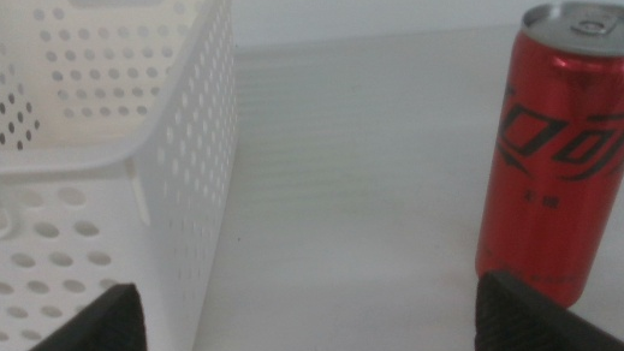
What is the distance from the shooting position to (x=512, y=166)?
245 mm

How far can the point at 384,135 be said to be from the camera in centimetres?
45.1

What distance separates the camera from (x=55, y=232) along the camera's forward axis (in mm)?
197

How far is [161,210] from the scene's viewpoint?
0.211 m

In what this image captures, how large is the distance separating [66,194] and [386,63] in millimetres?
440

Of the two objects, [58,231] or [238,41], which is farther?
[238,41]

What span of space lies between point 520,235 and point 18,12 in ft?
1.251

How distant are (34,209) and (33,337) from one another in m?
0.076

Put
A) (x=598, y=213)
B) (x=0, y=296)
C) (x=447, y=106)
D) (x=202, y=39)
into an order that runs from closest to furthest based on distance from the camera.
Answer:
(x=0, y=296)
(x=598, y=213)
(x=202, y=39)
(x=447, y=106)

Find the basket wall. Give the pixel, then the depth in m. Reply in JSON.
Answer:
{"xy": [184, 189], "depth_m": 0.250}

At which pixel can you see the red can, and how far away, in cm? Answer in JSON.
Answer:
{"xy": [569, 152], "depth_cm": 22.2}

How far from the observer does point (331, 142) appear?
0.448 meters

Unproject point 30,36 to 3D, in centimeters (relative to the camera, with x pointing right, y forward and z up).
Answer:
(-21.5, 41.7, 10.6)

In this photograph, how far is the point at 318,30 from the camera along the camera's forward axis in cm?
62.6

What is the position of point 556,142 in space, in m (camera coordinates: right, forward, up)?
(0.099, 0.222, 0.013)

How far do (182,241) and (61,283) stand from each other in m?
0.057

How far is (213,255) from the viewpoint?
343 mm

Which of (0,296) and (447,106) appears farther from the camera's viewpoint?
(447,106)

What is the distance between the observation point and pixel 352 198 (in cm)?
38.2
